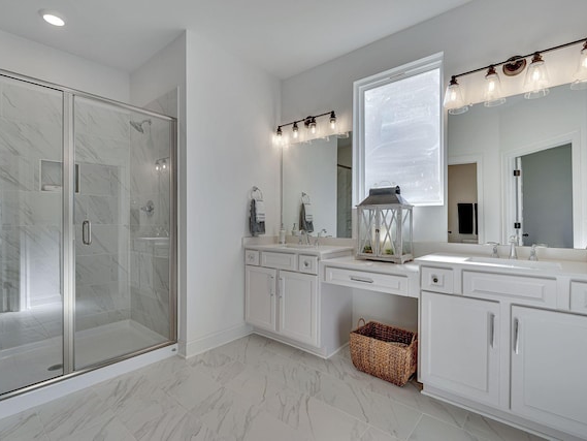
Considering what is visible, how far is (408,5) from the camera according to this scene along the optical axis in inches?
88.3

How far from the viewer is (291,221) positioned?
133 inches

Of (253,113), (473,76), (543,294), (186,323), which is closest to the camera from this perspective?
(543,294)

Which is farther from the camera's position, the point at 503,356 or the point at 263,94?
the point at 263,94

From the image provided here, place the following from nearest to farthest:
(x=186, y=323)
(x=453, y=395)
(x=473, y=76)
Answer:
(x=453, y=395) → (x=473, y=76) → (x=186, y=323)

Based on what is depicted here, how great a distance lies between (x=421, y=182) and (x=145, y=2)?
2523mm

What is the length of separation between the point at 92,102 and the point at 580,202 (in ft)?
11.3

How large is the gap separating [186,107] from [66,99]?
32.6 inches

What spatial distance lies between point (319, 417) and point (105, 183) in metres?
2.46

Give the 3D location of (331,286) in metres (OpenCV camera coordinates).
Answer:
(0.33, 0.57, 2.60)

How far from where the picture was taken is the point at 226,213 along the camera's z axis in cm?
293

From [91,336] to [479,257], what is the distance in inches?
120

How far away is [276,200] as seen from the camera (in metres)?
3.45

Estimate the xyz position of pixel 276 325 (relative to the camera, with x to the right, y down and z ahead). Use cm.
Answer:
(-15, 96, 277)

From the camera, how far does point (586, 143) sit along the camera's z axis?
1791 mm

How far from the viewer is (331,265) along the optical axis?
2.41 meters

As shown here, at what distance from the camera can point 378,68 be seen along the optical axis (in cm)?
271

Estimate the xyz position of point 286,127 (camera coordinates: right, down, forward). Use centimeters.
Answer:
(-8, -104, 340)

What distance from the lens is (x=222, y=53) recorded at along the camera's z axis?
2.89 metres

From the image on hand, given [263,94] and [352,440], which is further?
[263,94]

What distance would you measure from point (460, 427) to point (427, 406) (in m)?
0.21

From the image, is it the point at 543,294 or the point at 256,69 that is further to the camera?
the point at 256,69

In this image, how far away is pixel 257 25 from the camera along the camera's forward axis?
8.26 ft
